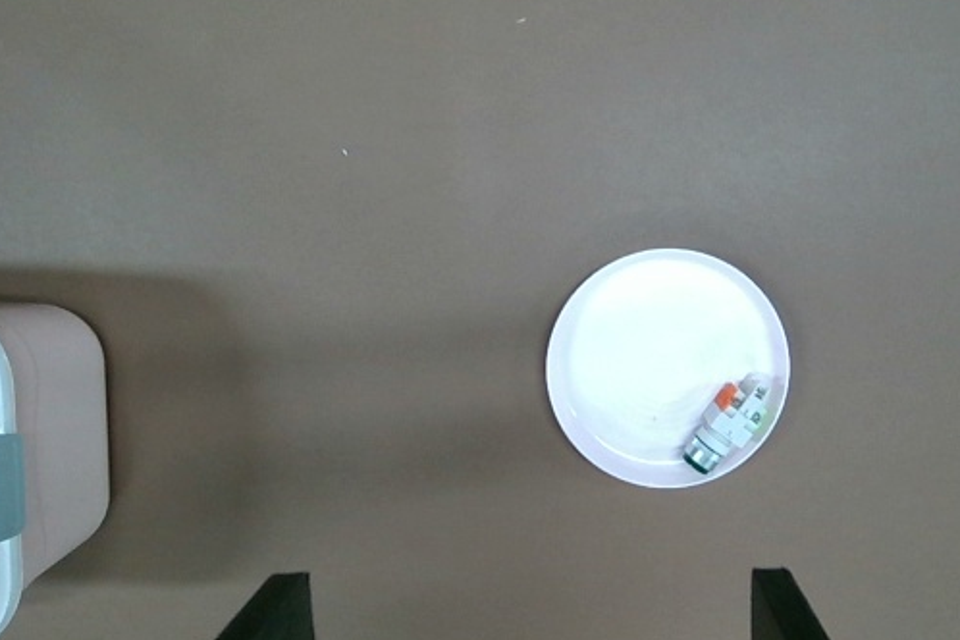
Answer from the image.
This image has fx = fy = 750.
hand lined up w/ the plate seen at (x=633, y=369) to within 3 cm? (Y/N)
N
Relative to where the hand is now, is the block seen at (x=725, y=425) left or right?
Right
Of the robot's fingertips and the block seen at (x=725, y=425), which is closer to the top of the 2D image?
The block seen at (x=725, y=425)
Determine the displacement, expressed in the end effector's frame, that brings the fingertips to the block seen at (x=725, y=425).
Right 12.2 cm, down 6.7 cm and forward 38.2 cm
